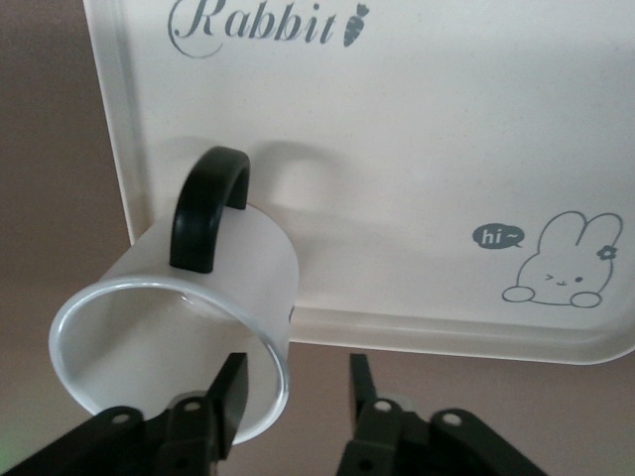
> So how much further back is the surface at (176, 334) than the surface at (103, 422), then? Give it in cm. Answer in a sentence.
The range offset of the surface at (176, 334) beyond the surface at (103, 422) is 10.0 centimetres.
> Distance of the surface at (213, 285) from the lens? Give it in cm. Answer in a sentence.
In camera coordinates, the surface at (213, 285) has a depth of 13.6 centimetres.
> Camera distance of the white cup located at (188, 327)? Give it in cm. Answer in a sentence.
In camera coordinates, the white cup located at (188, 327) has a depth of 21.2 centimetres.
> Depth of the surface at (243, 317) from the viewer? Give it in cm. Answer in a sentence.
The camera sees the surface at (243, 317) at a depth of 13.6 centimetres.
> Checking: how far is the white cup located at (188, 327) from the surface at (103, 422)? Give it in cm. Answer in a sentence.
A string stretched from the white cup located at (188, 327) to the surface at (103, 422) would measure 10.7 centimetres.
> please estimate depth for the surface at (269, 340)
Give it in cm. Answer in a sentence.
The image puts the surface at (269, 340) at a depth of 14.0 centimetres.
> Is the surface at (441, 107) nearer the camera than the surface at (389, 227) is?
Yes.
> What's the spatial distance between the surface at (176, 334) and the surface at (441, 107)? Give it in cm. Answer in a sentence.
The actual distance between the surface at (176, 334) and the surface at (441, 107) is close to 17.7 centimetres.
